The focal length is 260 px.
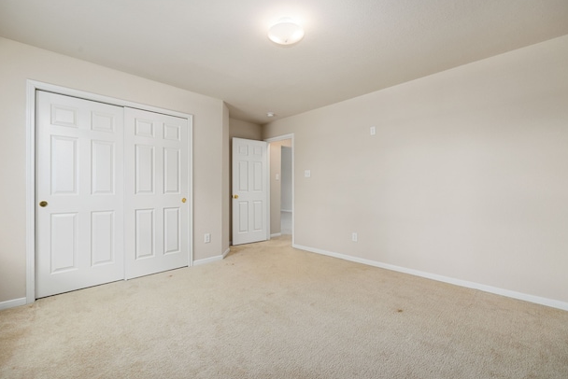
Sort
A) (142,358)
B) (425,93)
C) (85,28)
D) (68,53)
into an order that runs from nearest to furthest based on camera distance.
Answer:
(142,358)
(85,28)
(68,53)
(425,93)

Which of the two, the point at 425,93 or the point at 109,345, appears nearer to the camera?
the point at 109,345

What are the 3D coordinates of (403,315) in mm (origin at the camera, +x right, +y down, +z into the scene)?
(1035, 1102, 2280)

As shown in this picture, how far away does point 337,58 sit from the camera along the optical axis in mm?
2731

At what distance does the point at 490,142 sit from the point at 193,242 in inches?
150

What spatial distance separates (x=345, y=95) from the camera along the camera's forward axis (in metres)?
3.85

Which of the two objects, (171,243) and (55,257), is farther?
(171,243)

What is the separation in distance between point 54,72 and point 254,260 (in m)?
3.24

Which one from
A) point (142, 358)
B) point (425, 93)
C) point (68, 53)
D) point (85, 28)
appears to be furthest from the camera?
point (425, 93)

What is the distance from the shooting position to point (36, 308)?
236 cm

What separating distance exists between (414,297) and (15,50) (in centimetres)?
455

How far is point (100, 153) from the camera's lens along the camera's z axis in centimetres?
292

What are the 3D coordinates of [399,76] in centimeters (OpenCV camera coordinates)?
(140, -138, 319)

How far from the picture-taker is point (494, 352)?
178cm

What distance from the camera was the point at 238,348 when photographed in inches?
71.0

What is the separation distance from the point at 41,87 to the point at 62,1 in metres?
1.07

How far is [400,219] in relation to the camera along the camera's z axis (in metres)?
3.48

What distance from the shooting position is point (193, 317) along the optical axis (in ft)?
7.33

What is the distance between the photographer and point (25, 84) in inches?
96.5

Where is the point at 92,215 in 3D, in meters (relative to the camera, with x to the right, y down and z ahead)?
(-2.15, 0.29, 2.88)

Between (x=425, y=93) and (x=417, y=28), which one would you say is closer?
(x=417, y=28)

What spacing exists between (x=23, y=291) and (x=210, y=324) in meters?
1.91

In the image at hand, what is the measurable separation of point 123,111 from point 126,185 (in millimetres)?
889
